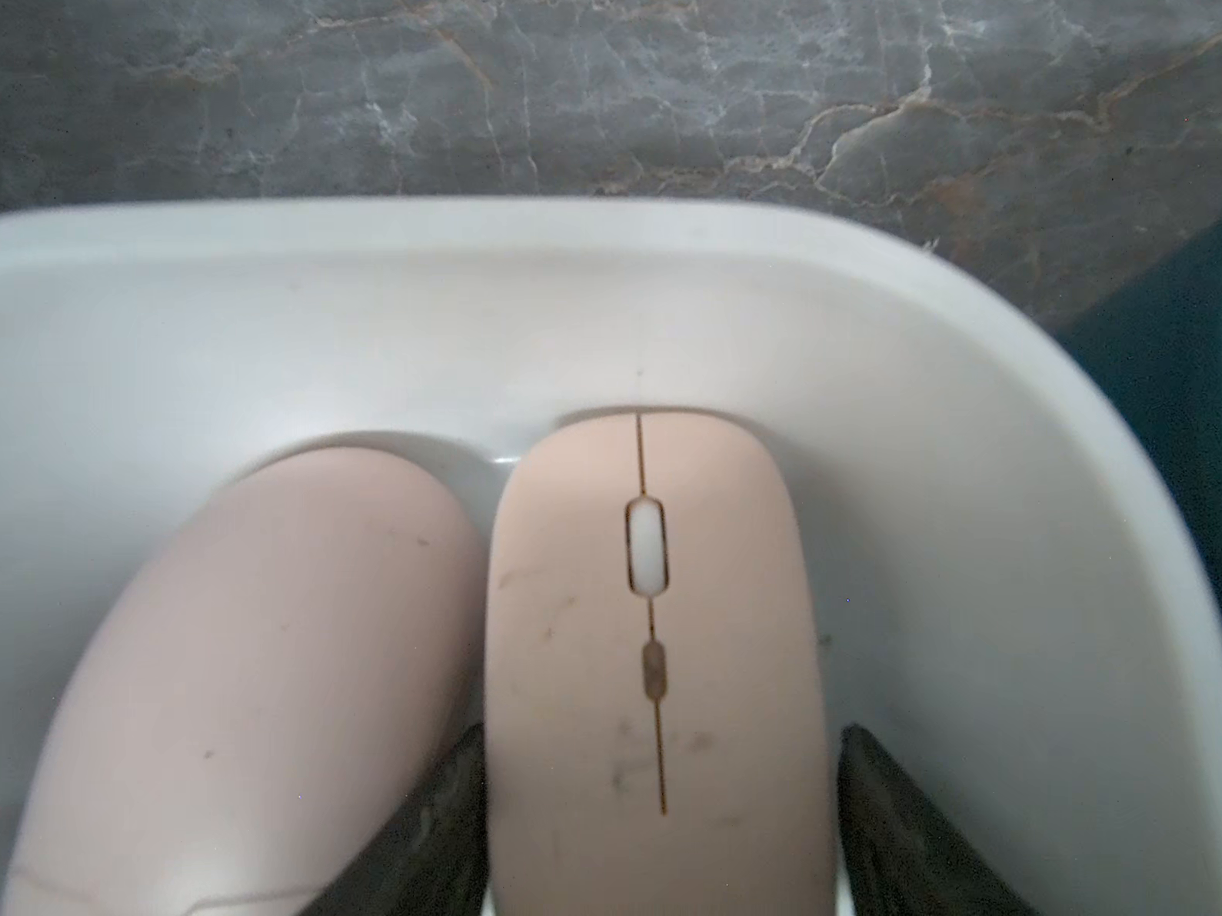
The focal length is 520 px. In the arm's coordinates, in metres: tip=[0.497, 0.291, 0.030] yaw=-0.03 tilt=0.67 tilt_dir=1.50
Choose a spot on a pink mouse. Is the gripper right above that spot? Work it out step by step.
Pink mouse: pixel (653, 601)
Spot straight below the gripper: (678, 749)
Offset right in the picture ≈ -0.006 m
Offset up in the picture ≈ 0.026 m
Picture right, in the arm's axes = (cos(yaw), sin(yaw)) = (cos(-0.03), sin(-0.03)) = (1.000, -0.030)
Picture up, in the arm's axes = (-sin(yaw), cos(yaw)) = (0.030, 1.000)
Move = offset right × picture right + offset up × picture up = -0.006 × (1.000, -0.030) + 0.026 × (0.030, 1.000) = (-0.005, 0.026) m
Target = tip + move = (0.497, 0.291) + (-0.005, 0.026) = (0.492, 0.317) m
Distance to move = √((-0.005)² + 0.026²) = 0.026 m
Lined up (within 0.02 m)? 0.026 ≥ 0.02, so no
